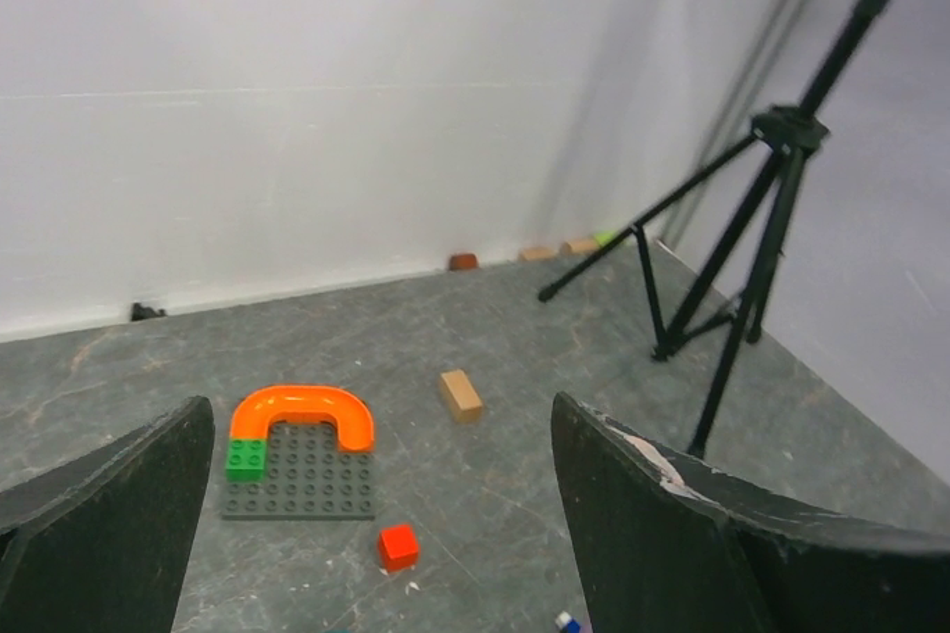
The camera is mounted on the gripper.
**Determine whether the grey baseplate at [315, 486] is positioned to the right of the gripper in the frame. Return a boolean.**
false

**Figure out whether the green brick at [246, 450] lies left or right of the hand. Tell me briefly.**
From what I can see, left.

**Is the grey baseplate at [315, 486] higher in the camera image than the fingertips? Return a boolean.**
False.

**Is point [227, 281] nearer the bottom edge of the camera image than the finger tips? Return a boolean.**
False.

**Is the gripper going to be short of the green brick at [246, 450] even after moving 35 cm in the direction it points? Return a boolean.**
false

